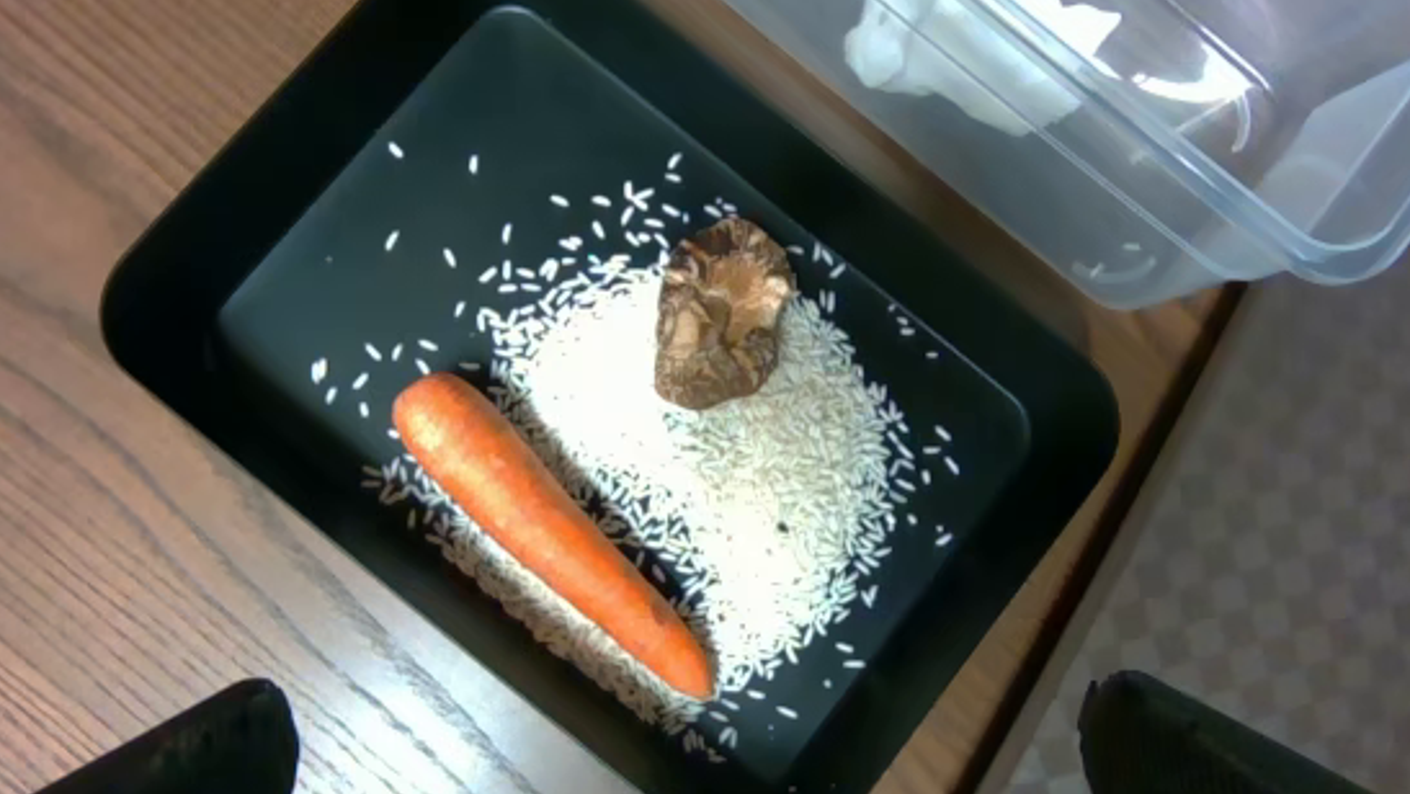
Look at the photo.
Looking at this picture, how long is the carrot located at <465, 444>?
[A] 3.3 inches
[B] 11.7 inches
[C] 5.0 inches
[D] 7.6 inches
C
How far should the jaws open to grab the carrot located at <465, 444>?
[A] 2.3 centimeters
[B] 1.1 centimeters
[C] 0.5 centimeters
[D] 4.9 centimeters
A
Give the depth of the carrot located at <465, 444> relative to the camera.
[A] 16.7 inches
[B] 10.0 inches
B
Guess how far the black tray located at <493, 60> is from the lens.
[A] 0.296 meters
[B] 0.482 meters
A
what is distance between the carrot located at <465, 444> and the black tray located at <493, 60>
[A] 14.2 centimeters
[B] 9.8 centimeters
A
